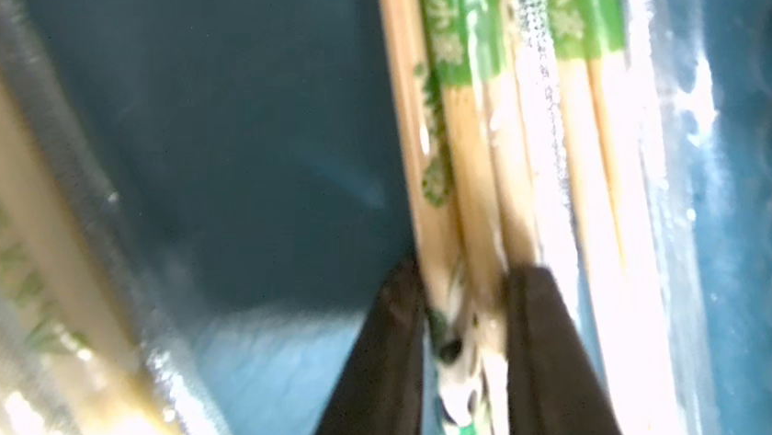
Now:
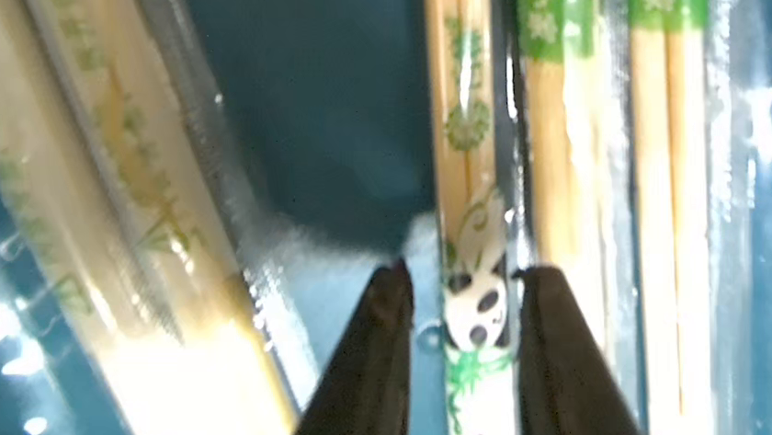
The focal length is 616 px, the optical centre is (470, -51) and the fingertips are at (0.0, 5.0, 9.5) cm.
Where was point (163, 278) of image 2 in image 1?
[55, 378]
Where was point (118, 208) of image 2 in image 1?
out of view
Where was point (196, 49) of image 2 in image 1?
[75, 130]
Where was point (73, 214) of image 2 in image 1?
out of view
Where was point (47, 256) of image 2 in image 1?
out of view
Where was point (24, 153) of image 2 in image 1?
out of view
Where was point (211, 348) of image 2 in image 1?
out of view
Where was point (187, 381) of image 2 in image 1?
out of view
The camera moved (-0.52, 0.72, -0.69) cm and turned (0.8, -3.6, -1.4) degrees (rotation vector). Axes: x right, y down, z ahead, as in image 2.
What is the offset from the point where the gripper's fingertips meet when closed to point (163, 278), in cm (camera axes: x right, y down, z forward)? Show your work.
Match in image 1: (55, 378)
Lens distortion: small
Corrected for the turn = (55, 378) rotated by (-0.8, 3.6, 1.4) degrees = (96, 364)
Disparity in y = 364 - 278 = 86 px
Pixels from centre = 364 - (-51) = 415 px
Depth = (focal length * move down - pixels from centre * move ahead) / disparity = (616 * 0.72 - 415 * (-0.69)) / 86 = (443.52 - (-286.35)) / 86 = 729.87 / 86 = 8.5 cm
Right of the camera ≈ -4.2 cm
Down from the camera ≈ 4.2 cm
From the fingertips = (right, down, depth) - fingertips = (-4.2, 4.2, 8.5) - (0.0, 5.0, 9.5) = (-4.2, -0.8, -1.0) cm
Between the fingers? maybe
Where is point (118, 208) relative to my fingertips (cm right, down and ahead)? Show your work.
Match in image 1: out of view, so can't triangulate
Depth ≈ 9.1 cm
Right of the camera ≈ -5.2 cm
Down from the camera ≈ 3.6 cm
From the fingertips = (right, down, depth) - fingertips = (-5.2, 3.6, 9.1) - (0.0, 5.0, 9.5) = (-5.2, -1.4, -0.4) cm
Between the fingers? no
